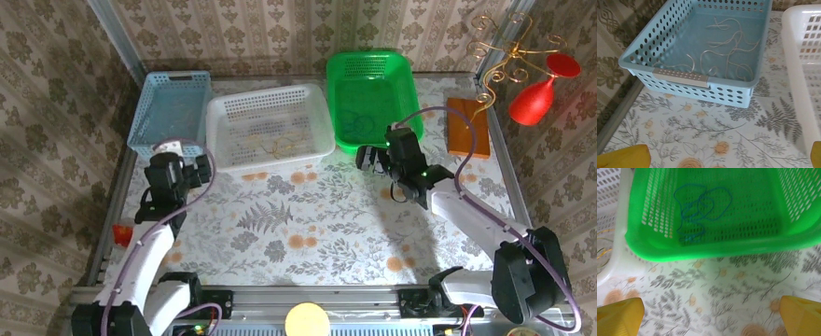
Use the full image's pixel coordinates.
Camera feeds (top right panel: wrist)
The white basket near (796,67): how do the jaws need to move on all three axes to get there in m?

0.075 metres right / 0.018 metres up / 0.105 metres forward

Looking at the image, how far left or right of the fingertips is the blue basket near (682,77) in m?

0.062 metres left

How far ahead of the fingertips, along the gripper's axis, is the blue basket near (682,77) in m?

0.132 metres

